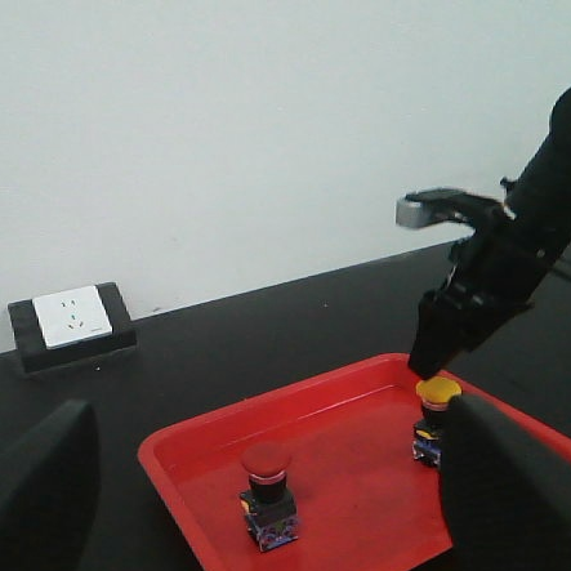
1. Is the red-capped switch at <268, 493> positioned less than 22 centimetres from the arm's fingertips?
No
